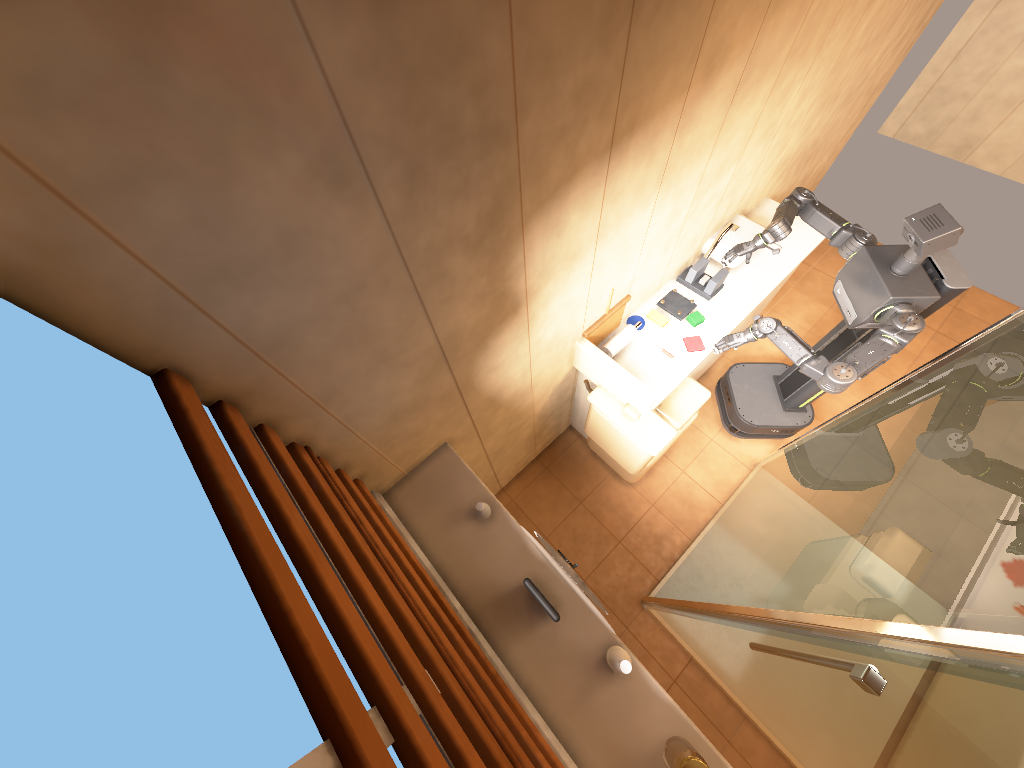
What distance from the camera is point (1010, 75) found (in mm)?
3010

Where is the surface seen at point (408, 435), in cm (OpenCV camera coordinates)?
(-31.5, 15.7, 114.8)

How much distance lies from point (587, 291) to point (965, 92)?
4.59 m

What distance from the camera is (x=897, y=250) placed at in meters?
1.44

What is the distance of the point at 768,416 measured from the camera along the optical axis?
2225mm

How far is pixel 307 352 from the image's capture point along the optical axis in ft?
2.28

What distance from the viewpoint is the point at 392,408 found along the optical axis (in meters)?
1.00

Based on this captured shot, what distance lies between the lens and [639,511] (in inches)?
89.08

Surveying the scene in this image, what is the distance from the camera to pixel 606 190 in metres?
1.03

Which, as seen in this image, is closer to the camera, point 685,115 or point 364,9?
point 364,9

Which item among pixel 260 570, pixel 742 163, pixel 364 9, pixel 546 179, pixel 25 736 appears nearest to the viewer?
pixel 25 736

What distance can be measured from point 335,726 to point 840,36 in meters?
2.44

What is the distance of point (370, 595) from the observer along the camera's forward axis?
582 mm

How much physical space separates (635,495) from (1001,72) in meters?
4.55

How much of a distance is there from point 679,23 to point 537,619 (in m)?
1.50

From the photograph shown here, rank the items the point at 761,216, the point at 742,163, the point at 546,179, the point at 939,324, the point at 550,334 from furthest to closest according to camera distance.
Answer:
the point at 939,324 → the point at 761,216 → the point at 742,163 → the point at 550,334 → the point at 546,179

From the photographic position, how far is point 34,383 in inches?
13.60

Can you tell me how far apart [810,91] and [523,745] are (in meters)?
2.47

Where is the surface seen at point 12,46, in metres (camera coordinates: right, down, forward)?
(-0.404, -0.273, 0.305)

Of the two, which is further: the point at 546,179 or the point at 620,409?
the point at 620,409

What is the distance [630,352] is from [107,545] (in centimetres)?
176.8

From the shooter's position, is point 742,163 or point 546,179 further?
point 742,163

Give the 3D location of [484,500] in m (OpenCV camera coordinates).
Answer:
(-0.091, 0.386, 1.251)
